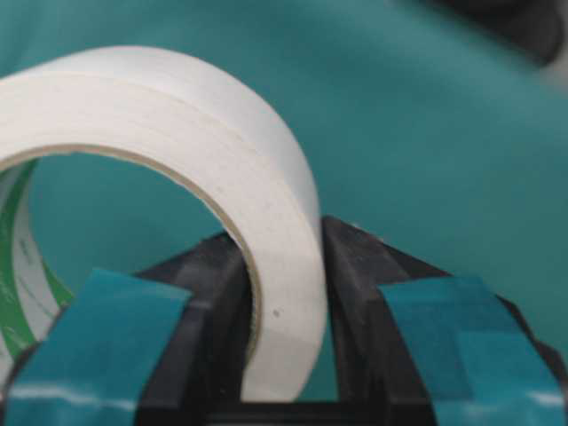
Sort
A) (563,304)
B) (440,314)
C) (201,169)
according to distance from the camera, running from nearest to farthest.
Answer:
(440,314), (201,169), (563,304)

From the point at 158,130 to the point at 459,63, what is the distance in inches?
6.77

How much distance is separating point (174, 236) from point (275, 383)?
0.485ft

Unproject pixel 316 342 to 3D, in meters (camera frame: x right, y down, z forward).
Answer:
(0.010, 0.031, 0.130)

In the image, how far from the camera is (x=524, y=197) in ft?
0.77

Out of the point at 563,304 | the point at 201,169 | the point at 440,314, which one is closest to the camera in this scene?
the point at 440,314

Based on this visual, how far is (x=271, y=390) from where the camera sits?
0.14 meters

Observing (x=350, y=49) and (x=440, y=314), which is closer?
(x=440, y=314)

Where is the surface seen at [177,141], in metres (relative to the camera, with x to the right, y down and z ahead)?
(-0.019, -0.013, 0.111)

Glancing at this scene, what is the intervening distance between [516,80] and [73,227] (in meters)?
0.22

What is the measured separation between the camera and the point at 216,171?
114 millimetres

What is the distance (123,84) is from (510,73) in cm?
18.4

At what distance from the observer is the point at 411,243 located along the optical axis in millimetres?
246

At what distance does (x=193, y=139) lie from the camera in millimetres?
111

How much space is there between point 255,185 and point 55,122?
4.1 cm

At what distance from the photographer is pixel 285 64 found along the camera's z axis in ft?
0.84

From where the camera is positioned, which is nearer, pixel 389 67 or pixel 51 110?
pixel 51 110

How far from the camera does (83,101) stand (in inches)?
4.28

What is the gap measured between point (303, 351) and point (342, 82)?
0.15 m

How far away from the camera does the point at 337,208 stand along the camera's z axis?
0.826 feet

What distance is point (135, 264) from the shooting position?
277mm

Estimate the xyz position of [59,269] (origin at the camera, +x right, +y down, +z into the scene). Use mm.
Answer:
(-109, 31, 287)
